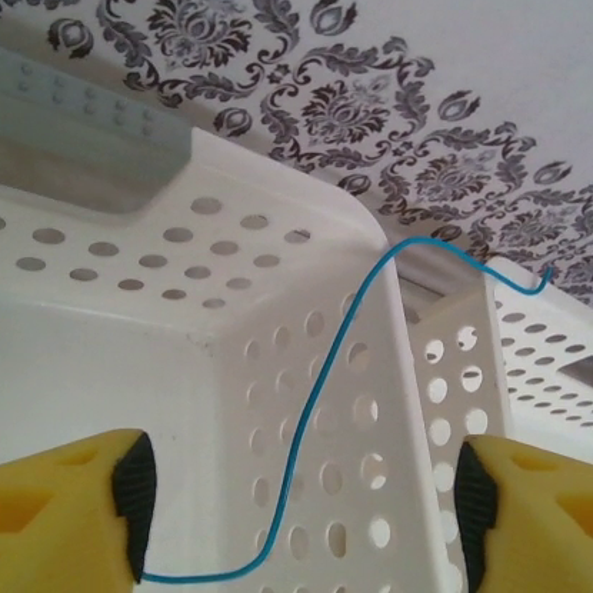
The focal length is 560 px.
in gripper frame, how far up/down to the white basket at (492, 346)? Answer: It's 1.3 in down in the gripper's frame.
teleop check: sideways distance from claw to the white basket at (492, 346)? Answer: About 2.4 in to the right.
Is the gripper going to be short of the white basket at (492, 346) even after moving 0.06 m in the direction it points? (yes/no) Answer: Yes
